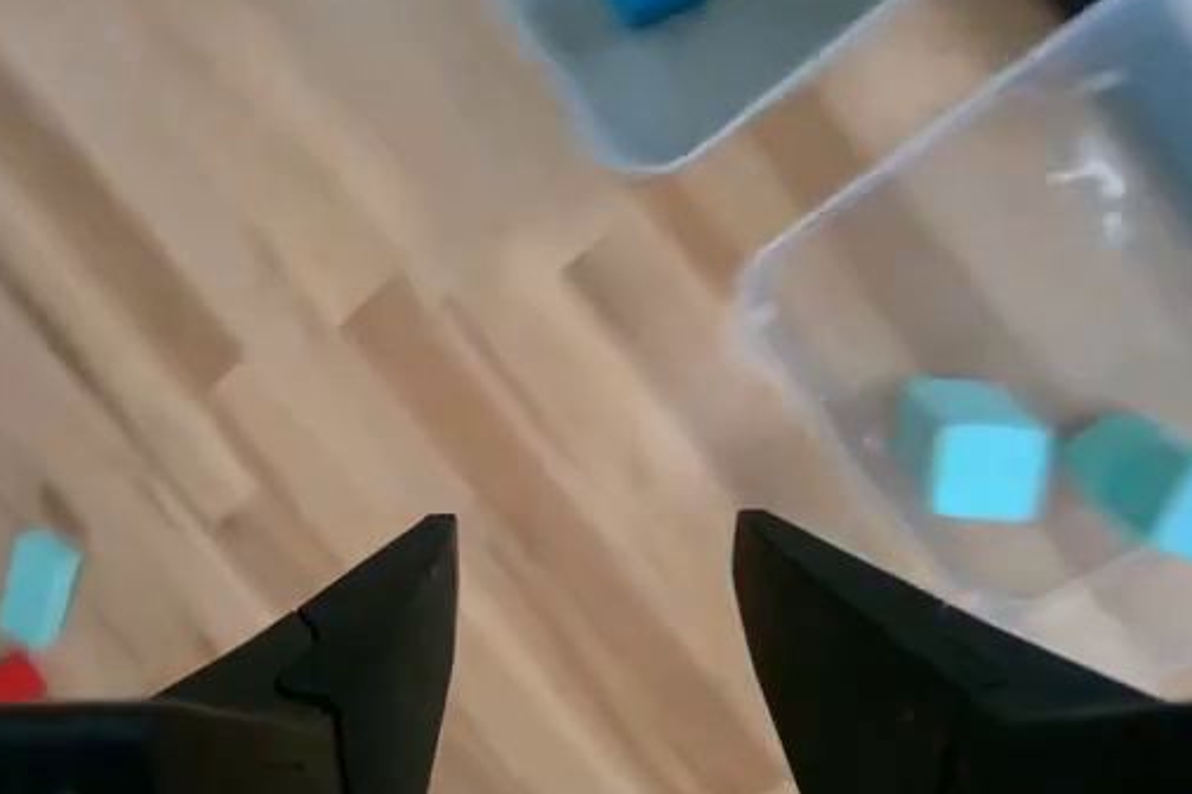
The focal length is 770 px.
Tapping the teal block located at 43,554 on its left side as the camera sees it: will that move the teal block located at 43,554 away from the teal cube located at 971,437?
No.

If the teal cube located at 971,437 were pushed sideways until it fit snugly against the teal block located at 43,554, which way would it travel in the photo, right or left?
Left.

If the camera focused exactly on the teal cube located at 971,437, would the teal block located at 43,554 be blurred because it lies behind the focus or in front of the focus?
Behind the focus.

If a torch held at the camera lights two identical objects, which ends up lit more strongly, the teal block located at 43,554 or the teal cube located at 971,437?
The teal cube.

